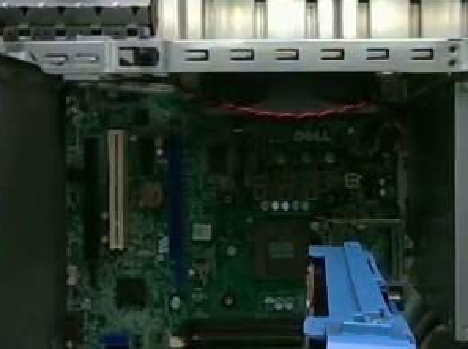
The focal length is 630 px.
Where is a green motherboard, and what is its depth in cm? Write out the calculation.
Pixel: (200, 202)
Opposite edges: (68, 247), (404, 247)
Span in pixels = 404 − 68 = 336 px
True span ≈ 24.5 cm
Depth = focal length × true span / span in pixels = 630 × 24.5 / 336 = 45.9 cm
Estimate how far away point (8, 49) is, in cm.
30.6
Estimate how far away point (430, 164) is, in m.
0.381
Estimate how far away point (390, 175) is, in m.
0.461
